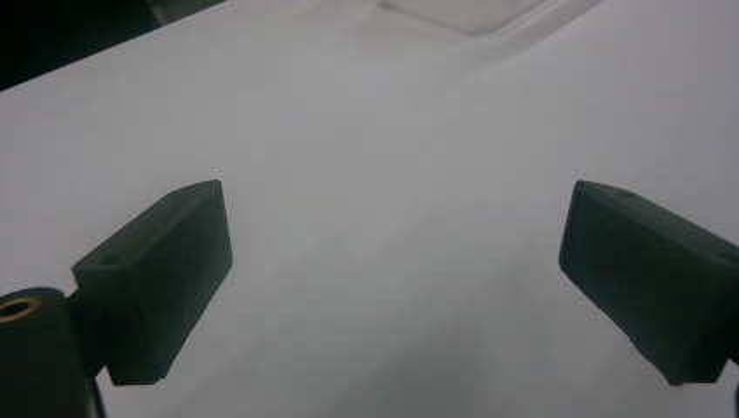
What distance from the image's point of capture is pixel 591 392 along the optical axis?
0.11 metres

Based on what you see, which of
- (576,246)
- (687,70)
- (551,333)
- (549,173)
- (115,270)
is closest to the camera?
(115,270)

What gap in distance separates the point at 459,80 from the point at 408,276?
0.15m

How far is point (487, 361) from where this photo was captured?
0.13 m

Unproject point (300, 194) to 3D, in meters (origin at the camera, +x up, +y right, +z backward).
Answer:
(0.008, -0.035, -0.194)

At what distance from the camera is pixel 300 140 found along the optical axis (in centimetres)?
22.5

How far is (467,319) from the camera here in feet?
0.45

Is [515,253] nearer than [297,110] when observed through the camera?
Yes

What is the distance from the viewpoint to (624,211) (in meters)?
0.08

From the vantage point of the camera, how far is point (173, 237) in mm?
75

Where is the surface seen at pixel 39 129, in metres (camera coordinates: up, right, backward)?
(0.060, -0.249, -0.283)

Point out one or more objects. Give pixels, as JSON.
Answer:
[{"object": "clear plastic container", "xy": [471, 14]}]

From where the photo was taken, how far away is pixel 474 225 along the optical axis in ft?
0.54

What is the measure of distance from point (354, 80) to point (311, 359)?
19.0 centimetres

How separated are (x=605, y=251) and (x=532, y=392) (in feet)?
0.19

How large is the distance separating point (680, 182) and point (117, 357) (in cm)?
20.4

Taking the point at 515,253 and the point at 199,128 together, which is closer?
the point at 515,253

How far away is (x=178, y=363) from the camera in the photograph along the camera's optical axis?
14.2 centimetres
